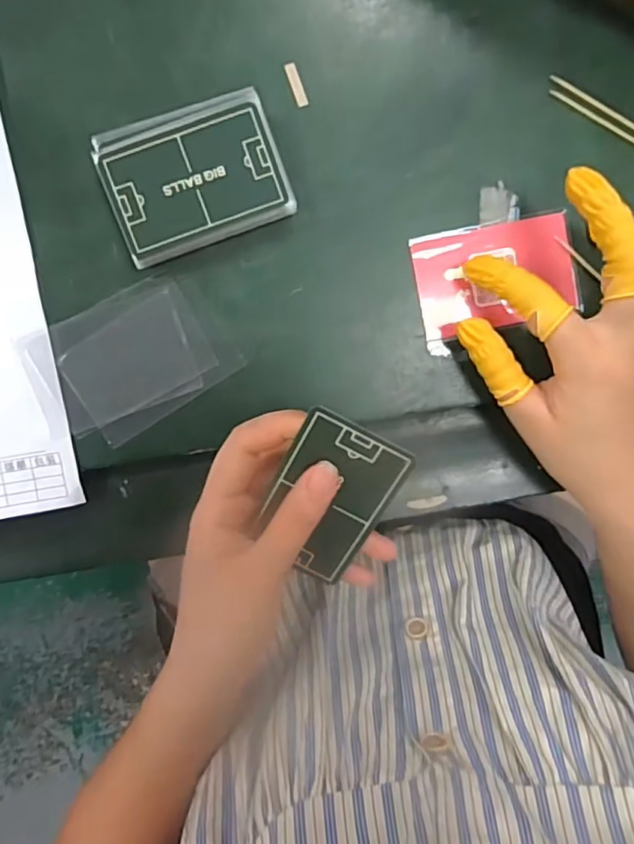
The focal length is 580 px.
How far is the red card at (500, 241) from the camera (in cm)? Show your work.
Endpoints: (417, 295), (575, 266)
Actual span: about 8.8 cm
Apparent span = sqrt((575 - 417)^2 + (295 - 266)^2) = 161 px
Distance = focal length * actual span / apparent span = 580 * 8.8 / 161 = 31.7 cm
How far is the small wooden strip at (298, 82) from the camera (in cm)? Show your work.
Endpoints: (288, 63), (304, 107)
Actual span: about 2.5 cm
Apparent span = sqrt((304 - 288)^2 + (107 - 63)^2) = 47 px
Distance = focal length * actual span / apparent span = 580 * 2.5 / 47 = 30.9 cm
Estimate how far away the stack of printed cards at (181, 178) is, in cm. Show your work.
Endpoints: (110, 205), (276, 145)
Actual span: about 9.2 cm
Apparent span = sqrt((276 - 110)^2 + (205 - 145)^2) = 177 px
Distance = focal length * actual span / apparent span = 580 * 9.2 / 177 = 30.1 cm
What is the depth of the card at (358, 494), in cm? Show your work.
Endpoints: (370, 431), (295, 566)
Actual span: about 7.3 cm
Apparent span = sqrt((370 - 295)^2 + (566 - 431)^2) = 154 px
Distance = focal length * actual span / apparent span = 580 * 7.3 / 154 = 27.5 cm
